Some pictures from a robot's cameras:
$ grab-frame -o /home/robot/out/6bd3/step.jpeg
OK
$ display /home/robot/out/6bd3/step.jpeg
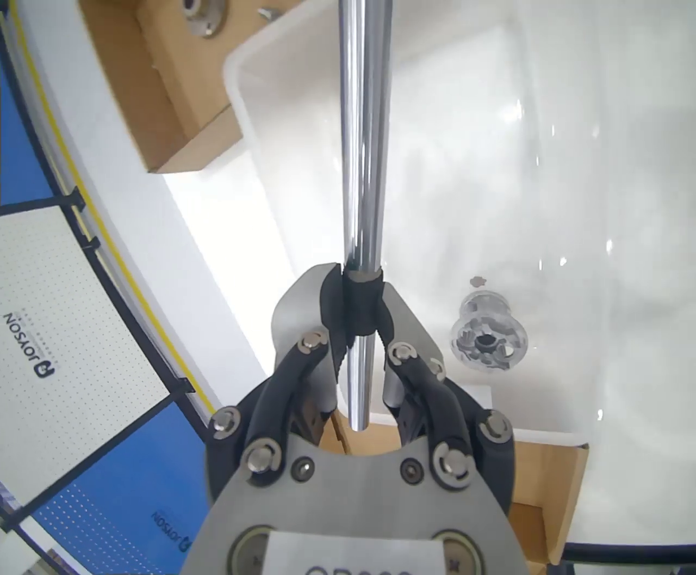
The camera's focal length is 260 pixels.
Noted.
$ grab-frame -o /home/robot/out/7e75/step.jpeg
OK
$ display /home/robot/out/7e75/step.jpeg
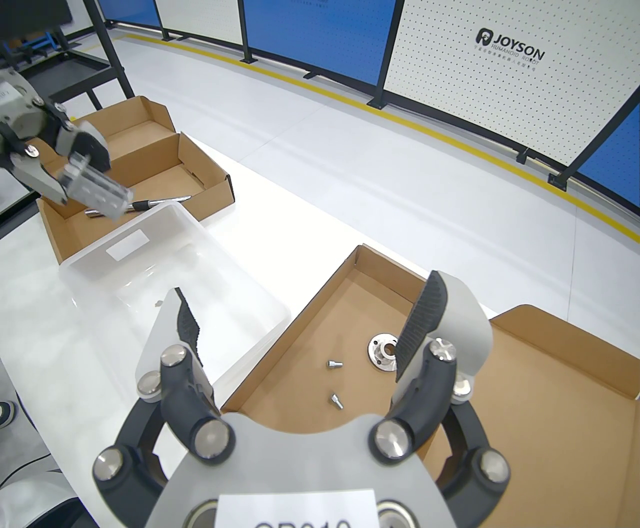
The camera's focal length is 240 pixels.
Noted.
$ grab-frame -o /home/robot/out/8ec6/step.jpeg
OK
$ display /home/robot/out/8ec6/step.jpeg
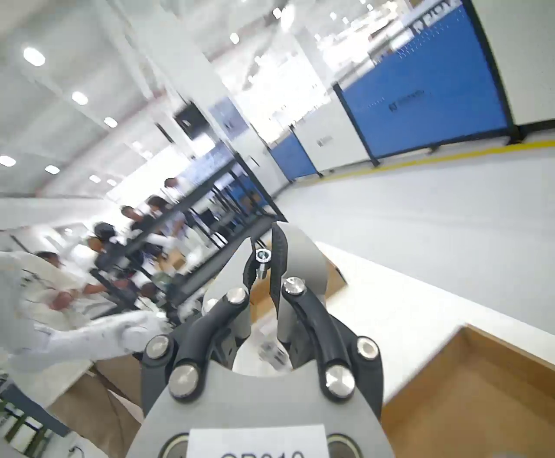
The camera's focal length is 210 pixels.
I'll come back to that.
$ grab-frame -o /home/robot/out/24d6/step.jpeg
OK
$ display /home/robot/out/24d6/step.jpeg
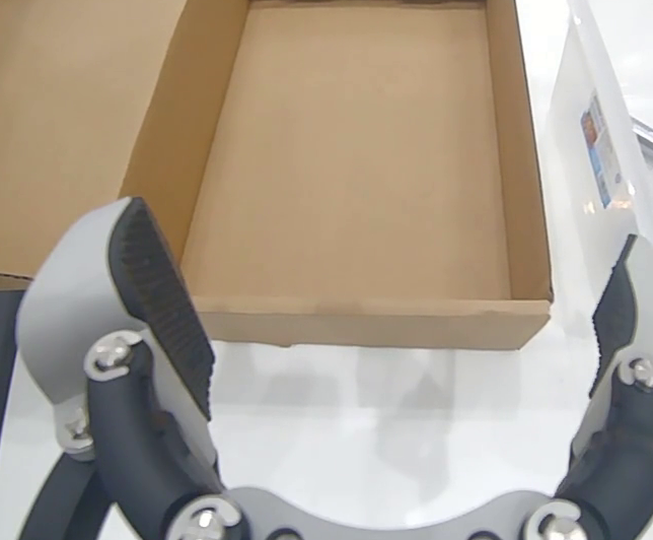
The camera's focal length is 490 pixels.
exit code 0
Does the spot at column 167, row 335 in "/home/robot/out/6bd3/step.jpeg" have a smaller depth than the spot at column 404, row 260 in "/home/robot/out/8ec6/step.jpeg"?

no

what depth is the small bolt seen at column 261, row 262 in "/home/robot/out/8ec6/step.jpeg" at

about 12.2 centimeters

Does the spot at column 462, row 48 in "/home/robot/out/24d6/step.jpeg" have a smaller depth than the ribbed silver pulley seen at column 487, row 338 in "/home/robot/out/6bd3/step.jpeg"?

no

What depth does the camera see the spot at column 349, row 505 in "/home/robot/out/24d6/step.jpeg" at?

about 25.5 centimeters

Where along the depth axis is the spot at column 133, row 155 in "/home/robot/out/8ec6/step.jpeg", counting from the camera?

about 393.5 centimeters

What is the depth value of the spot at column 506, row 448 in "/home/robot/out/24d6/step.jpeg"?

about 25.5 centimeters

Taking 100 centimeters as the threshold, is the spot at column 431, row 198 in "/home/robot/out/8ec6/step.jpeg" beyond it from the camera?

yes

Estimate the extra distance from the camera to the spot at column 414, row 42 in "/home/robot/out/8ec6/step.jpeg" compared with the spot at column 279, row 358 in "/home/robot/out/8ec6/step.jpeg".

about 84.6 centimeters

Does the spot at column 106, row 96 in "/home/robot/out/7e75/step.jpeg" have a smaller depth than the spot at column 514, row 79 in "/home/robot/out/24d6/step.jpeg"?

no

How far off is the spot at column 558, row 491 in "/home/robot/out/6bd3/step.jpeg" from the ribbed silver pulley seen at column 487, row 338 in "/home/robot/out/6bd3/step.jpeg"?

about 19.1 centimeters

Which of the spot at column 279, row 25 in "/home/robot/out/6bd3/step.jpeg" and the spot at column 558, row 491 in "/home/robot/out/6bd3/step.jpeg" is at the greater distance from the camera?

the spot at column 558, row 491 in "/home/robot/out/6bd3/step.jpeg"

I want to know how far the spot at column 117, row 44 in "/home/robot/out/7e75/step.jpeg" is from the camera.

about 215.9 centimeters

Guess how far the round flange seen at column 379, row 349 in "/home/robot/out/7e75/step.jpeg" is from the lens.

about 35.1 centimeters

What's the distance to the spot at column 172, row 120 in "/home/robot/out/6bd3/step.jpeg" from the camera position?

about 27.5 centimeters

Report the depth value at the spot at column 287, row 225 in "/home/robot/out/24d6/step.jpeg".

about 31.5 centimeters

